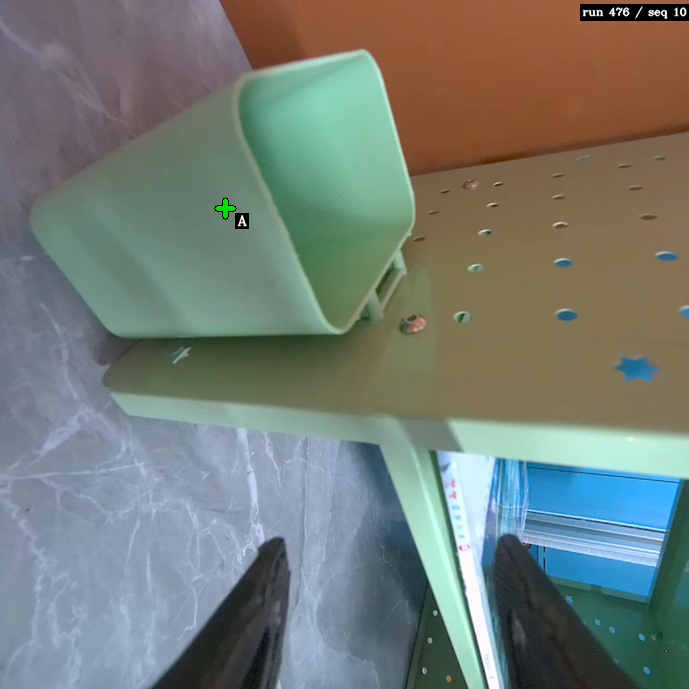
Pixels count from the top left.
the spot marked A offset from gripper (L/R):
3.8 centimetres left.
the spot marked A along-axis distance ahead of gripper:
3.2 centimetres.
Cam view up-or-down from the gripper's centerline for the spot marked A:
Up.
